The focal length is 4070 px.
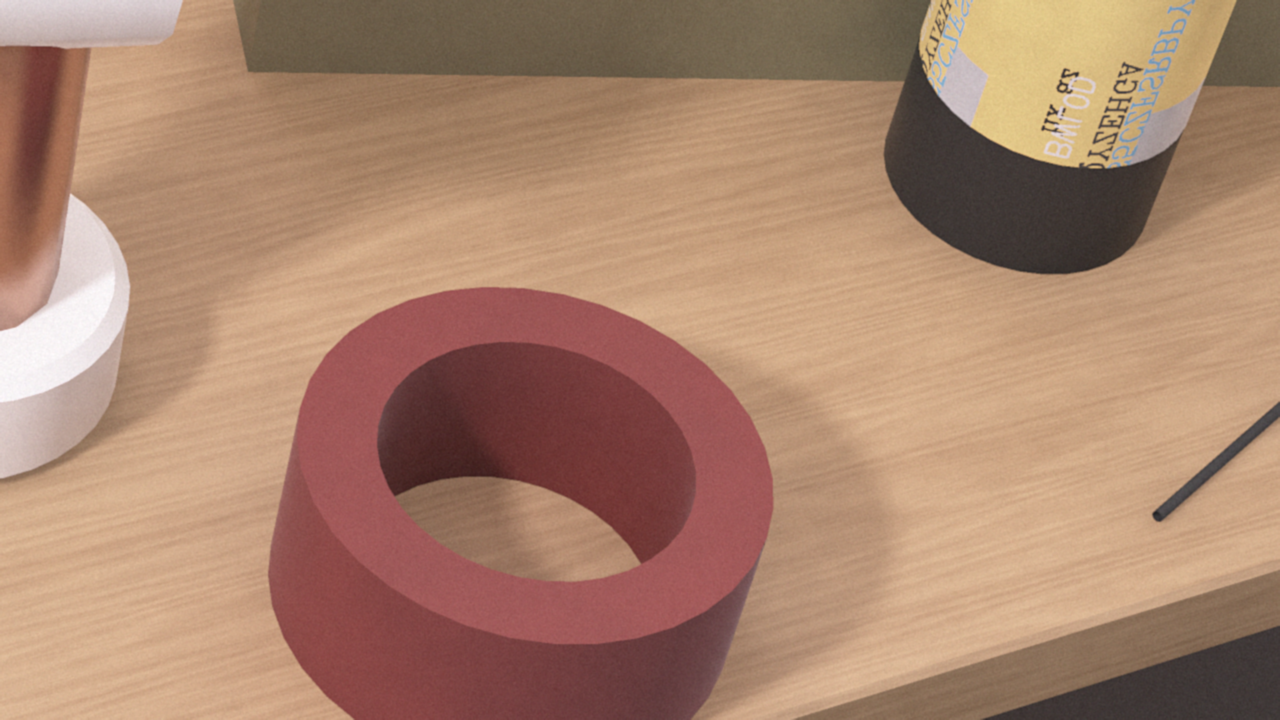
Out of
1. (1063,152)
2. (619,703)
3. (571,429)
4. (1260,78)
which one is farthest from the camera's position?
(1260,78)

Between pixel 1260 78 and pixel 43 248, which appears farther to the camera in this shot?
pixel 1260 78

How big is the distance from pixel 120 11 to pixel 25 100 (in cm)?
3.7

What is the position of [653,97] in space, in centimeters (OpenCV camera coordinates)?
(0.4, -7.2, 112.5)

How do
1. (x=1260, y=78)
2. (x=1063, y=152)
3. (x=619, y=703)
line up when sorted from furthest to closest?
(x=1260, y=78), (x=1063, y=152), (x=619, y=703)

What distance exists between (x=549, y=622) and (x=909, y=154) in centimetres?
24.1

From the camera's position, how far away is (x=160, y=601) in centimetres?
96.1

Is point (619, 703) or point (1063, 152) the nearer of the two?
point (619, 703)

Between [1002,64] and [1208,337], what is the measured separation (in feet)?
0.329

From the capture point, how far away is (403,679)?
93.0 centimetres

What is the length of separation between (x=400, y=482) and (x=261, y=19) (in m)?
0.155

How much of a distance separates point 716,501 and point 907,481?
0.100 metres

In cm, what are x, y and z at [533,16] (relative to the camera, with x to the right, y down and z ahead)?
(-2.9, -9.3, 110.4)

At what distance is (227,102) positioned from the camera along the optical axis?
1.088m

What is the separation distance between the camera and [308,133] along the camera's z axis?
1086 millimetres

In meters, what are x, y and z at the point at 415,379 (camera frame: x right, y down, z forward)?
(-0.053, 0.005, 0.967)

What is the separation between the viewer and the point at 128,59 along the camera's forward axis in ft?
3.581

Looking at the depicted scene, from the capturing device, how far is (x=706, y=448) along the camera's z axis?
0.965m

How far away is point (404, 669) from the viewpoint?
92.8cm

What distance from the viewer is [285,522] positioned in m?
0.952

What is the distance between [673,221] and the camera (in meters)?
1.091

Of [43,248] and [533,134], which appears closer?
[43,248]

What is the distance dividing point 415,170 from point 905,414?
14.6 cm
